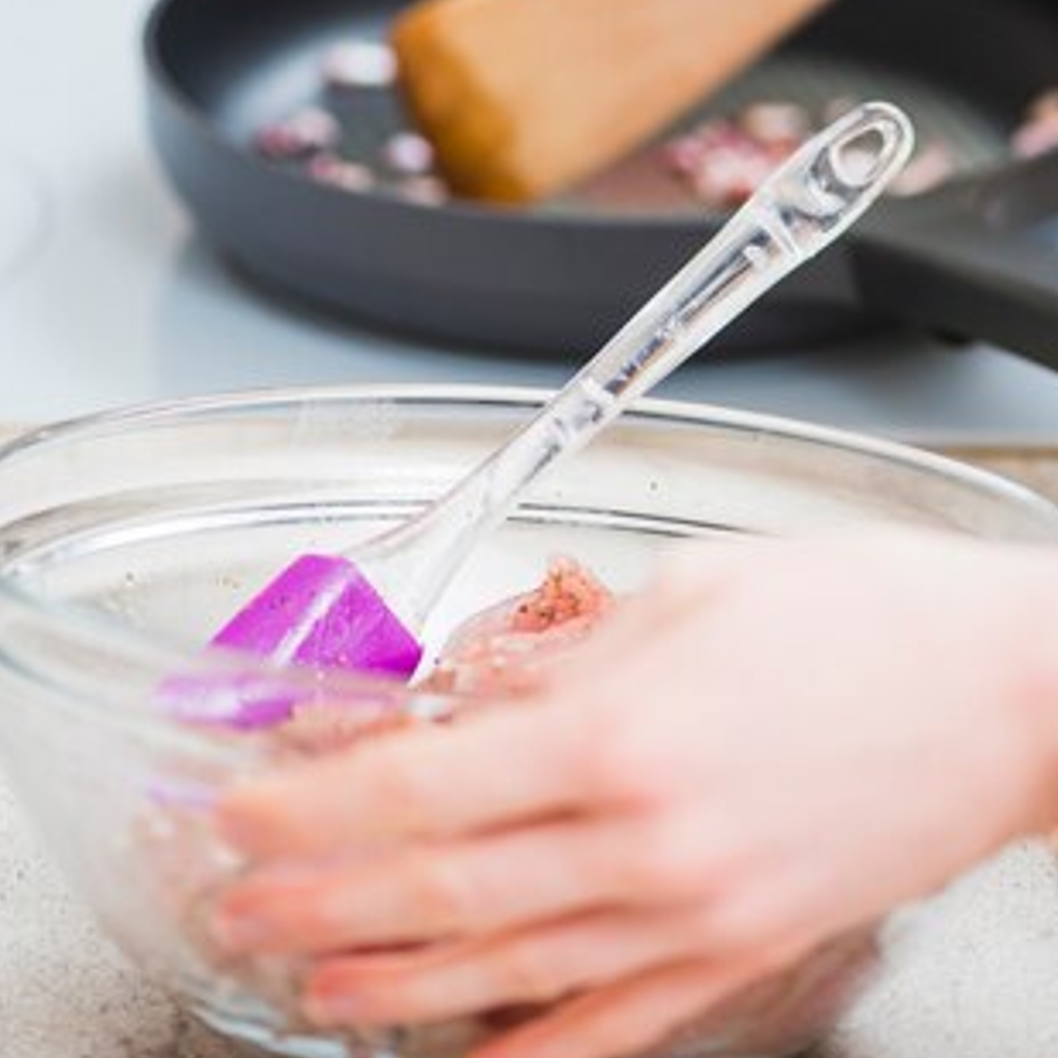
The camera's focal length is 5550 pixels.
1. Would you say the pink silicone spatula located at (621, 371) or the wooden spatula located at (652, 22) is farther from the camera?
wooden spatula
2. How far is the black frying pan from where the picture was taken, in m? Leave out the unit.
1.40
